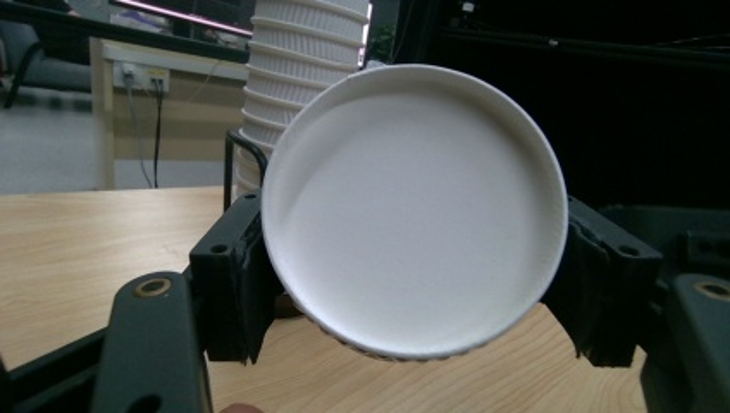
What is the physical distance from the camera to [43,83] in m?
2.64

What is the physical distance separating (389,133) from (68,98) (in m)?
4.12

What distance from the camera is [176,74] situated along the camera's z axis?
4.428ft

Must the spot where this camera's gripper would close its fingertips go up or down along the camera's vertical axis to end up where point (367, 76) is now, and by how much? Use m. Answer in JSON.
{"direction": "up", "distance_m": 0.032}

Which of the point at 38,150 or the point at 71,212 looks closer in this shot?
the point at 71,212

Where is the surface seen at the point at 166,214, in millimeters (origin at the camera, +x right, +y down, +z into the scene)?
(-214, 8, 401)

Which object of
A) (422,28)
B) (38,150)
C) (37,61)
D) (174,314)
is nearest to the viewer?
(174,314)

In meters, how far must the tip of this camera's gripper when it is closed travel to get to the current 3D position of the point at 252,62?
0.19

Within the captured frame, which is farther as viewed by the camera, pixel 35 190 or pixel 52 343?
pixel 35 190

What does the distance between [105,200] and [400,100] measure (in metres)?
0.42

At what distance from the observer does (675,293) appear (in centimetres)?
6.2

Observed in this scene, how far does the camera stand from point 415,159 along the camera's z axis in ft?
0.29

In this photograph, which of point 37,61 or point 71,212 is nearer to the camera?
point 71,212

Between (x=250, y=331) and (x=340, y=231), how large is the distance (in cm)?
2.9

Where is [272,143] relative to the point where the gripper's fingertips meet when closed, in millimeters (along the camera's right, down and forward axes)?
(-72, -45, 141)

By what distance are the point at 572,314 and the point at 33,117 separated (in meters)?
3.43

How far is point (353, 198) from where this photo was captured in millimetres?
88

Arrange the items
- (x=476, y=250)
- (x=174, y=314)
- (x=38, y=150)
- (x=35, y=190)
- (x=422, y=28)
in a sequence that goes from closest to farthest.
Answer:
(x=174, y=314) → (x=476, y=250) → (x=422, y=28) → (x=35, y=190) → (x=38, y=150)

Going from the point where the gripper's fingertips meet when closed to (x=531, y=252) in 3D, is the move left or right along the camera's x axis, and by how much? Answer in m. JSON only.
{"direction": "right", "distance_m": 0.027}

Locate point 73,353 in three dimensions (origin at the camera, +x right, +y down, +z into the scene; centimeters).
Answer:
(-5.0, 2.5, 6.4)

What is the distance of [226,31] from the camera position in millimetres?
1737

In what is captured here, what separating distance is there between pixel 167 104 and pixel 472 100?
5.009ft

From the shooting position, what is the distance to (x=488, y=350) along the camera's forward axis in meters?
0.31

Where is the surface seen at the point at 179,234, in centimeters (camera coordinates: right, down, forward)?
(-18.3, 2.8, 36.9)

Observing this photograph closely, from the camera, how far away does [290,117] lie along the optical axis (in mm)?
247

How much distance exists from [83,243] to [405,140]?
34.6 centimetres

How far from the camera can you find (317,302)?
81mm
